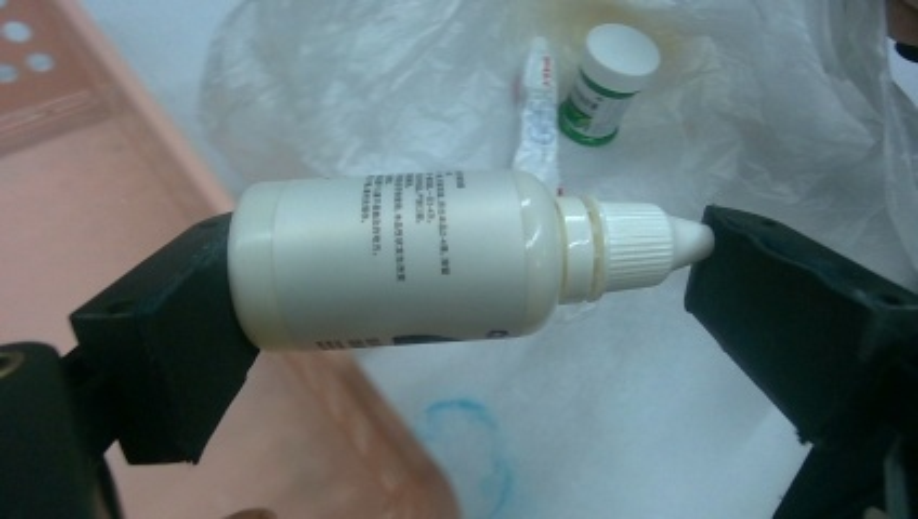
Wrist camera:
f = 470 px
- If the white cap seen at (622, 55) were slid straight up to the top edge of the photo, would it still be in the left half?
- No.
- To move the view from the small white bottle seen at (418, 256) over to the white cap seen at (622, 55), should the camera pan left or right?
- Right.
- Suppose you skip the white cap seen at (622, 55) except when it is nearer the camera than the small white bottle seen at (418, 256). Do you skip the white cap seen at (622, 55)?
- Yes.
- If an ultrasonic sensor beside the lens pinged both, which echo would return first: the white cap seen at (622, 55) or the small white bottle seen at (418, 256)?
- The small white bottle.
